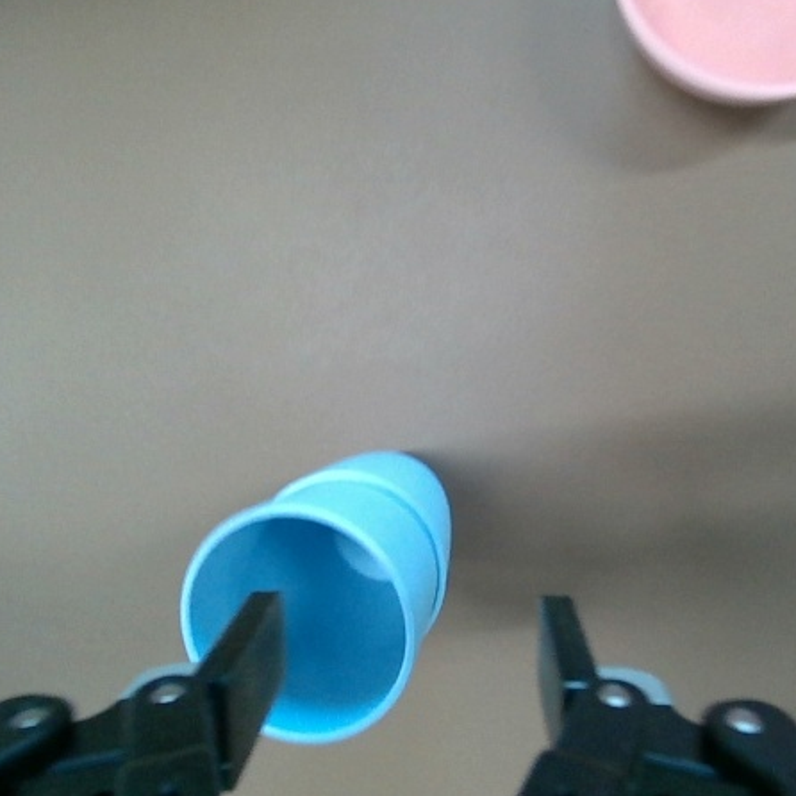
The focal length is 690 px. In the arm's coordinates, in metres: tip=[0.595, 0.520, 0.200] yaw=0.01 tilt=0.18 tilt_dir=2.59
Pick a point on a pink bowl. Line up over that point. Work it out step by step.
Pink bowl: pixel (739, 24)
Spot straight below the gripper: (495, 484)
Gap right in the picture ~ 0.121 m
Gap up in the picture ~ 0.222 m
Picture right, in the arm's axes = (cos(yaw), sin(yaw)) = (cos(0.01), sin(0.01)) = (1.000, 0.010)
Picture up, in the arm's axes = (-sin(yaw), cos(yaw)) = (-0.010, 1.000)
Move = gap right * picture right + gap up * picture up = 0.121 * (1.000, 0.010) + 0.222 * (-0.010, 1.000) = (0.119, 0.223) m
Goal = tip + move = (0.595, 0.520) + (0.119, 0.223) = (0.714, 0.743) m
Distance to move = sqrt(0.119**2 + 0.223**2) = 0.253 m
Already lined up (within 0.02 m)? 0.253 >= 0.02, so no
